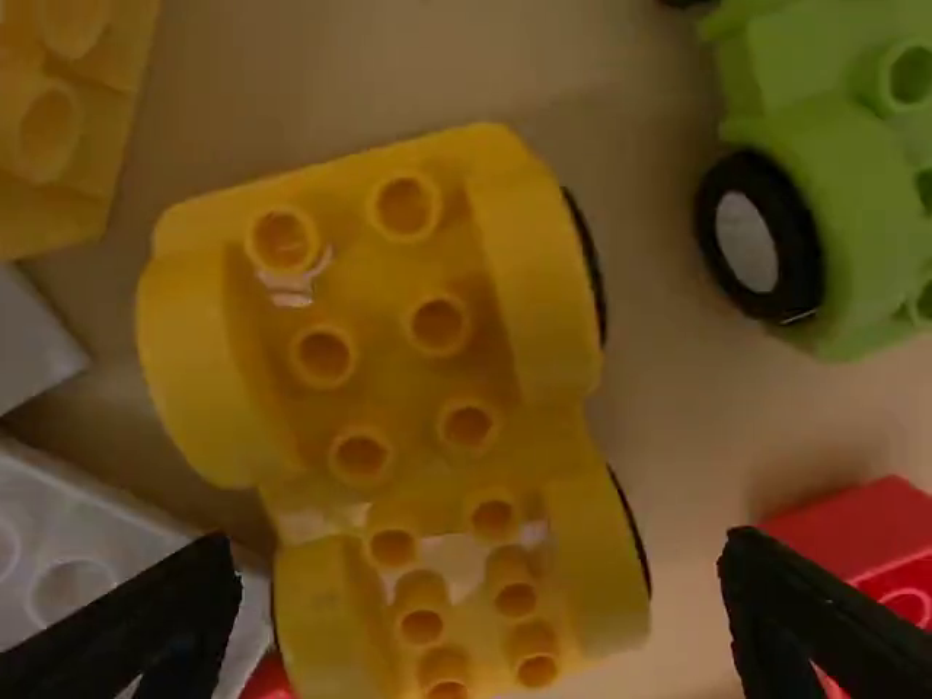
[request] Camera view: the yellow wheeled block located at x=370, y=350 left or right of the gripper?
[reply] Left
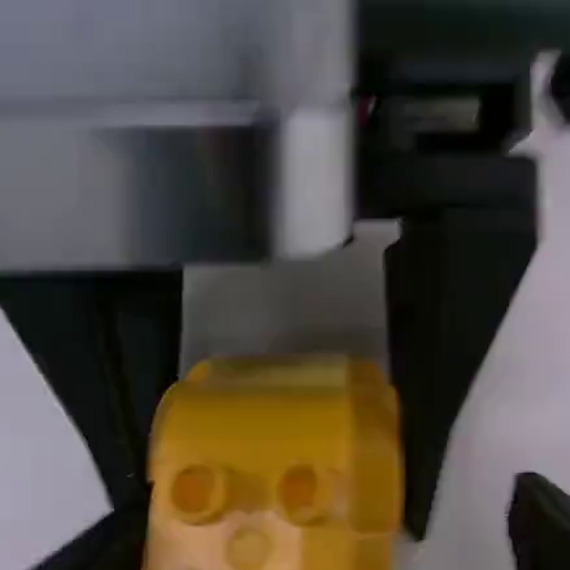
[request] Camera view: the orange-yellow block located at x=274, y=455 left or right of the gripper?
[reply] Left
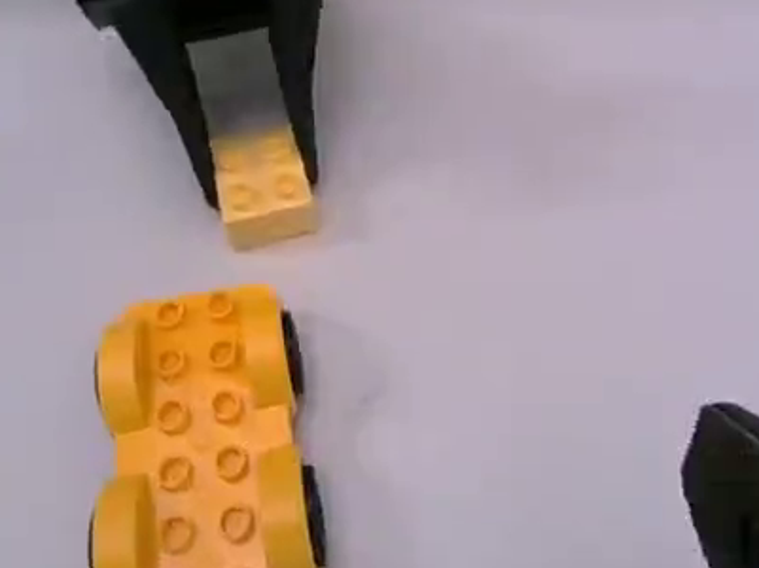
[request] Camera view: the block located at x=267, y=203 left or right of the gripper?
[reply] Left
